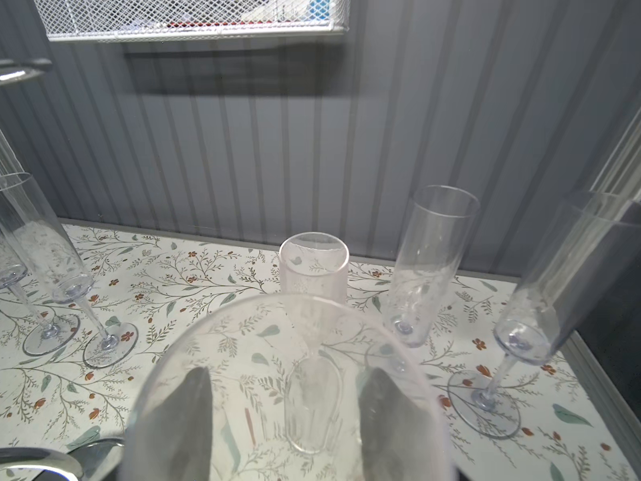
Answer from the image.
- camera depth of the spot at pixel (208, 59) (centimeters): 41
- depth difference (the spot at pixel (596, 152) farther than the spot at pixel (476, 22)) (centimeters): 6
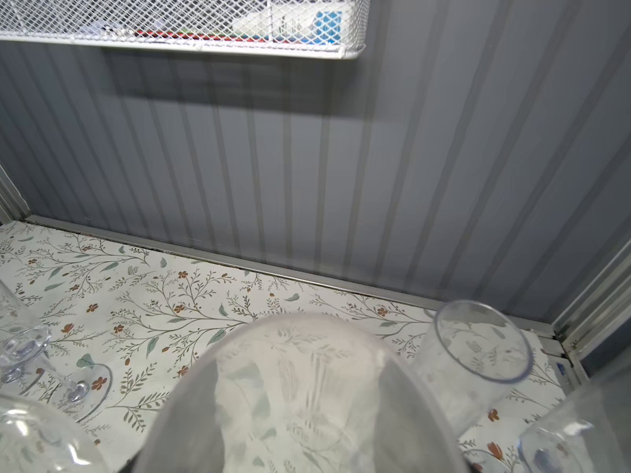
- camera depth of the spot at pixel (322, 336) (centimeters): 10
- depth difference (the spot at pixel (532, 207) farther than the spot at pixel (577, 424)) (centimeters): 19
